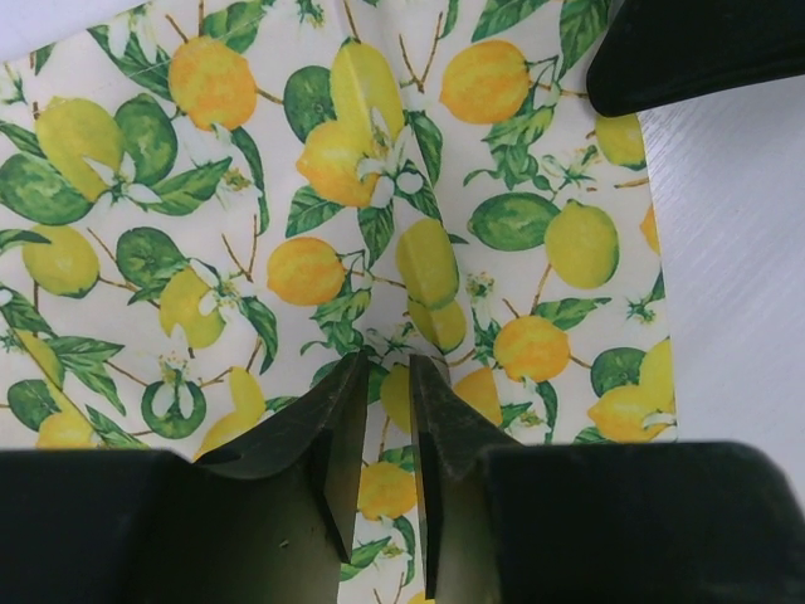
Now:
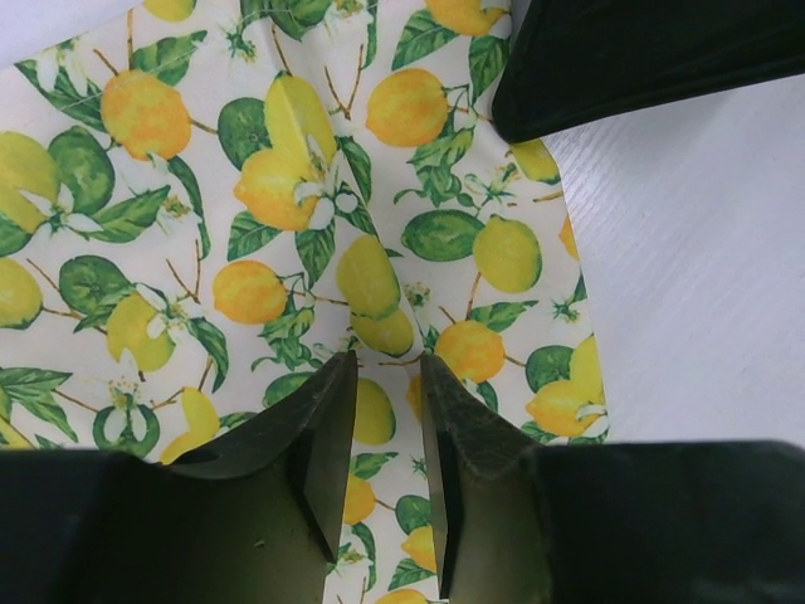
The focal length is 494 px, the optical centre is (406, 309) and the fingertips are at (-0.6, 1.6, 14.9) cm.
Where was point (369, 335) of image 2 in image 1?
[423, 324]
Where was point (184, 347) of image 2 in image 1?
[234, 326]
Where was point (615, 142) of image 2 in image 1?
[712, 128]
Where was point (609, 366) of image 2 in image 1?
[683, 373]
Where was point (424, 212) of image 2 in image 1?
[495, 195]
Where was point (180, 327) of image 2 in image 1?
[231, 306]
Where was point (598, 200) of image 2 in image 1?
[685, 191]
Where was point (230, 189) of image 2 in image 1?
[293, 162]
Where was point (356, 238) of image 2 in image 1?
[417, 221]
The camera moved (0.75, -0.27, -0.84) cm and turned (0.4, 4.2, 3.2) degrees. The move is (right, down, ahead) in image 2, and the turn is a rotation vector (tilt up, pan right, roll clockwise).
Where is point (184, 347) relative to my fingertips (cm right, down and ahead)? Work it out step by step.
In image 1: (234, 326)
Lens distortion: small, but the parallax is too slight for a reliable depth
Estimated depth ≈ 15.8 cm
Right of the camera = (x − centre x) × depth ÷ focal length = (184 − 406) × 15.8 ÷ 494 = -7.1 cm
Down from the camera = (y − centre y) × depth ÷ focal length = (347 − 309) × 15.8 ÷ 494 = 1.2 cm
From the fingertips = (right, down, depth) − fingertips = (-7.1, 1.2, 15.8) − (-0.6, 1.6, 14.9) = (-6.5, -0.4, 0.9) cm
Between the fingers? no
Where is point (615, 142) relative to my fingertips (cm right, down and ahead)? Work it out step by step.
In image 1: (712, 128)
Lens distortion: small
With the camera's turn undone = (712, 128) rotated by (-0.4, -4.2, -3.2) degrees = (653, 124)
Disparity in x = 653 − 615 = 38 px
Pixels from centre = 653 − 406 = 247 px
Depth = (focal length × move right − pixels from centre × move ahead) ÷ disparity = (494 × 0.75 − 247 × (-0.84)) ÷ 38 = (370.5 − (-207.48)) ÷ 38 = 577.98 ÷ 38 = 15.2 cm
Right of the camera = (x − centre x) × depth ÷ focal length = (615 − 406) × 15.2 ÷ 494 = 6.4 cm
Down from the camera = (y − centre y) × depth ÷ focal length = (142 − 309) × 15.2 ÷ 494 = -5.1 cm
From the fingertips = (right, down, depth) − fingertips = (6.4, -5.1, 15.2) − (-0.6, 1.6, 14.9) = (7.0, -6.7, 0.3) cm
Between the fingers? no
